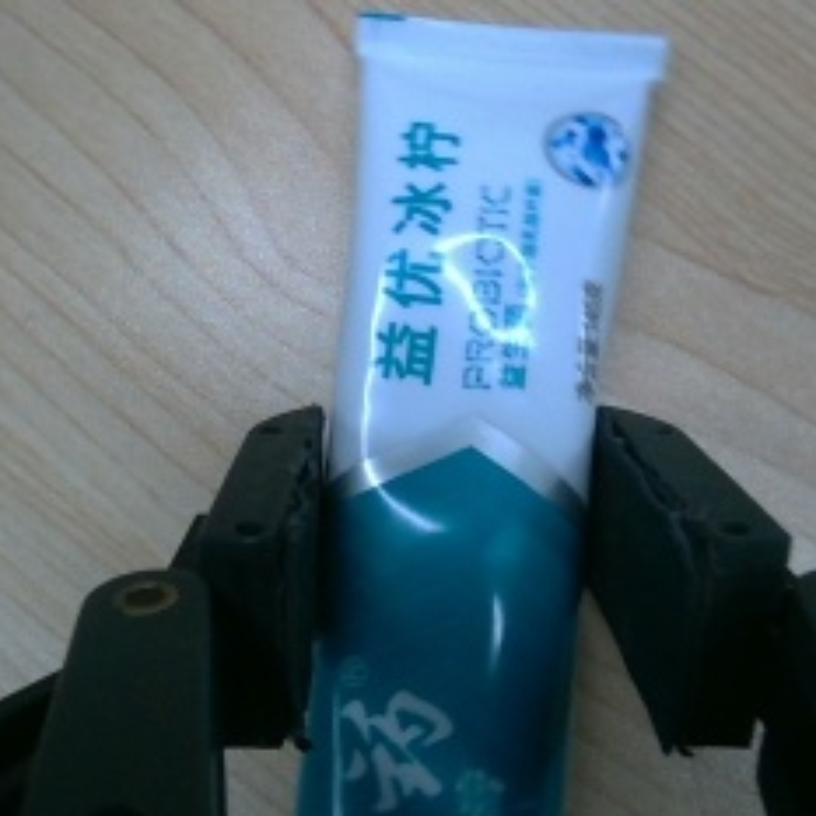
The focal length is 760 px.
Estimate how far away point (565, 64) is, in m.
0.096
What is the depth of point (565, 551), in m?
0.087
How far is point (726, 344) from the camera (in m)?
0.113
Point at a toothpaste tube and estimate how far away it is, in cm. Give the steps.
Pixel: (506, 110)
Opposite edges: (335, 426), (589, 445)
Apparent span = √((589 − 335)² + (445 − 426)²) = 255 px
Physical span ≈ 3.0 cm
Depth = focal length × physical span / apparent span = 760 × 3.0 / 255 = 8.9 cm
